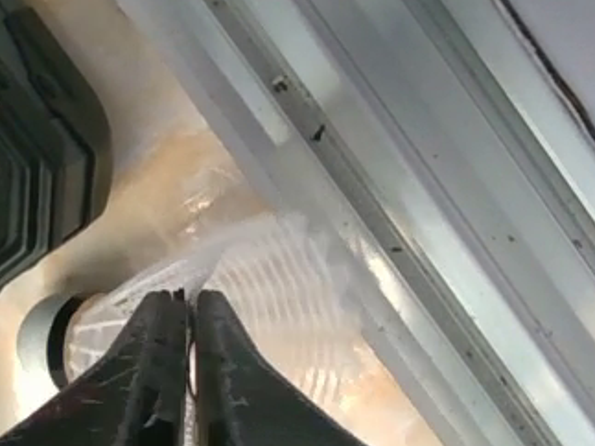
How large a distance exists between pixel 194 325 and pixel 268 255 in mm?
68

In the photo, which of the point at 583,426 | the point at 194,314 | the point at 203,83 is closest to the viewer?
the point at 194,314

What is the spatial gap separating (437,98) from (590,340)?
83 mm

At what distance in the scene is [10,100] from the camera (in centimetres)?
14.6

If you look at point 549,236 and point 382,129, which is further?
point 549,236

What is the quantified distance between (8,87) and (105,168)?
30 millimetres

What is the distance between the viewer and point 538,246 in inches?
9.30

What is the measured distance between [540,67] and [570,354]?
0.274 feet

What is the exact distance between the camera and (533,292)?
0.24 metres

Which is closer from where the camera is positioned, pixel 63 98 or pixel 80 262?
pixel 63 98

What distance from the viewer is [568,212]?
0.23 m

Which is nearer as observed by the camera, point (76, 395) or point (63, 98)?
point (76, 395)

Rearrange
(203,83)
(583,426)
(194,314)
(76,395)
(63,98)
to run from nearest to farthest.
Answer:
1. (76,395)
2. (194,314)
3. (63,98)
4. (203,83)
5. (583,426)

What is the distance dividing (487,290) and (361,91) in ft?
0.20

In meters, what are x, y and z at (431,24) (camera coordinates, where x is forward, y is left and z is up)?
(0.224, -0.036, 0.055)

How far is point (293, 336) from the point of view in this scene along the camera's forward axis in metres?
0.19

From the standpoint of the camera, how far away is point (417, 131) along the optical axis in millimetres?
229

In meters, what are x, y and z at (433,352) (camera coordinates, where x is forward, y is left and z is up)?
(0.210, -0.034, -0.033)

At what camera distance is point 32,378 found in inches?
8.42

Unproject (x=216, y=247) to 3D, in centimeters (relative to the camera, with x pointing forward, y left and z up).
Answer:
(19.7, 2.1, -0.6)

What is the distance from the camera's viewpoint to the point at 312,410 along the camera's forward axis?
9.3 centimetres

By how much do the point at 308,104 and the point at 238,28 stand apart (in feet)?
0.09

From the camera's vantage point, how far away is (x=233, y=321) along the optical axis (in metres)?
0.12
